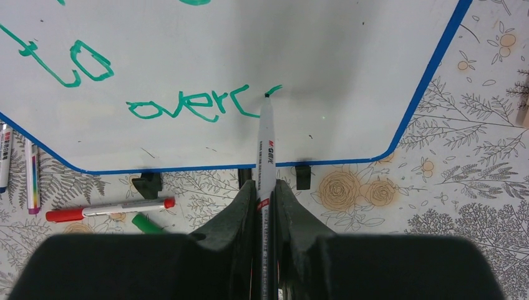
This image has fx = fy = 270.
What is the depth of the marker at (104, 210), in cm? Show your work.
True size ≈ 14.3 cm
Edge pixels: (45, 217), (174, 203)
Size in the image = √((174 - 45)² + (217 - 203)²) = 130 px
Depth = focal length × true size / size in the image = 270 × 14.3 / 130 = 29.7 cm
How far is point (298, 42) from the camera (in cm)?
14.4
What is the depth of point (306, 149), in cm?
23.1
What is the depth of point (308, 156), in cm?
24.1
